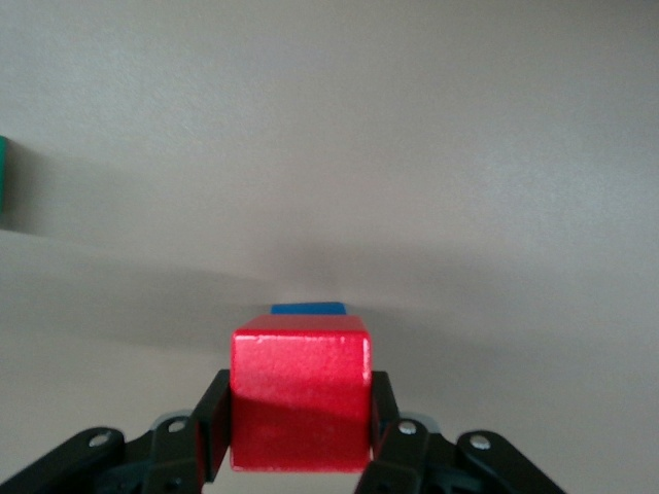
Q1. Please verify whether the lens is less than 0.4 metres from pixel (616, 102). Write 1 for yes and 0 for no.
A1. 1

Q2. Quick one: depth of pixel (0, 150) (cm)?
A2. Looks like 23.8 centimetres.

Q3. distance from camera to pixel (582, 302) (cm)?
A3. About 29.2 centimetres from the camera.

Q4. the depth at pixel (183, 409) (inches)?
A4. Looks like 11.0 inches.

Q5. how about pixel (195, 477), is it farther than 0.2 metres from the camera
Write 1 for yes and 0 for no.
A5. 0

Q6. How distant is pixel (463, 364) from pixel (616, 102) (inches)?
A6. They're about 8.3 inches apart.

